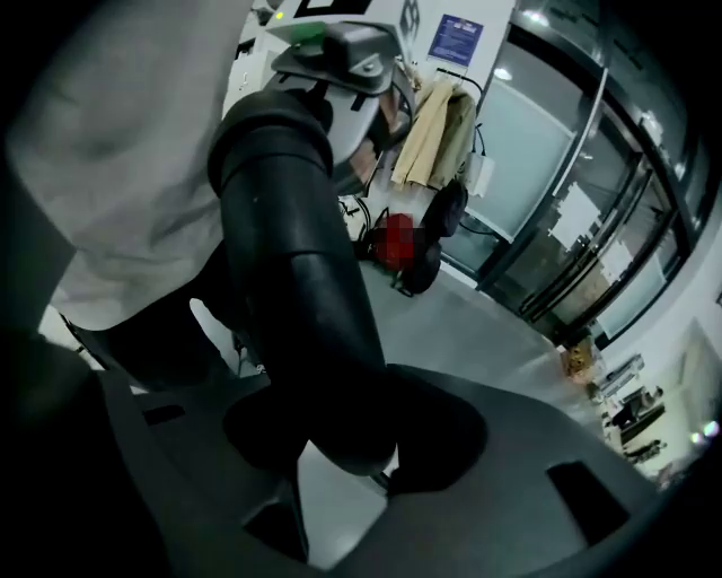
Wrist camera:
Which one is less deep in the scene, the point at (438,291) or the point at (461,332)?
The point at (461,332).
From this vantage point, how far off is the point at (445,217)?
1.01 m.
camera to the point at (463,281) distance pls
1.81 m.
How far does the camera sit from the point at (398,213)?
1.23 m.
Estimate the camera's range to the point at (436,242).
1.25 m.
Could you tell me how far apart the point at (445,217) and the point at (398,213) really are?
0.35 m.
